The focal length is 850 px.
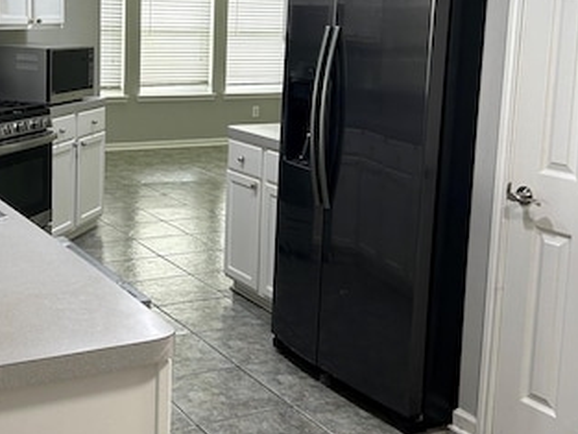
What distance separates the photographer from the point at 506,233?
301 centimetres

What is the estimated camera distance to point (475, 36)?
9.90ft

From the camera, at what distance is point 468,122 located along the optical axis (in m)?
3.10

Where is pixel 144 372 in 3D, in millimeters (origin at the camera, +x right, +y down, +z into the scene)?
(-267, 285, 1572)

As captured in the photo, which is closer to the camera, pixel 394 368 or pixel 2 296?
pixel 2 296

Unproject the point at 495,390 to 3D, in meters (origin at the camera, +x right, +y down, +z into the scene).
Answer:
(0.71, 0.60, 3.13)

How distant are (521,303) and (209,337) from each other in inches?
61.6

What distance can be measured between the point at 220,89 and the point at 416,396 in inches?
260

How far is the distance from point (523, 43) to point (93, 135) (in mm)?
3293

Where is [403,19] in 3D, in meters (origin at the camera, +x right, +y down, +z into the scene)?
(0.40, -0.69, 2.98)

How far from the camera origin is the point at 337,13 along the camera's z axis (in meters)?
3.28

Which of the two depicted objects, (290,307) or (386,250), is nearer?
(386,250)

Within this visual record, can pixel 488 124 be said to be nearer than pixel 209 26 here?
Yes

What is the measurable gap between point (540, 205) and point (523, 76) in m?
0.43

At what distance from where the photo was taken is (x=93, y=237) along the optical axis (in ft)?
18.2

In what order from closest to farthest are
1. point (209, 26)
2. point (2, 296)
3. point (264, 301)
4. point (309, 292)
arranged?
1. point (2, 296)
2. point (309, 292)
3. point (264, 301)
4. point (209, 26)

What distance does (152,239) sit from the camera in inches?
221

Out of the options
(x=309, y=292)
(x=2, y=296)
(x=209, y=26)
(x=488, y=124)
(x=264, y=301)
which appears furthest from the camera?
(x=209, y=26)

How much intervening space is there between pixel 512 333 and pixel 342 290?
2.22 ft

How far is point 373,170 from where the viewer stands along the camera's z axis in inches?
125

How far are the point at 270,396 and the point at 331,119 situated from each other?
113cm

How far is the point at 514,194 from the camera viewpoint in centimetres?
296

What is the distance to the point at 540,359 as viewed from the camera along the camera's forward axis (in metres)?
2.96
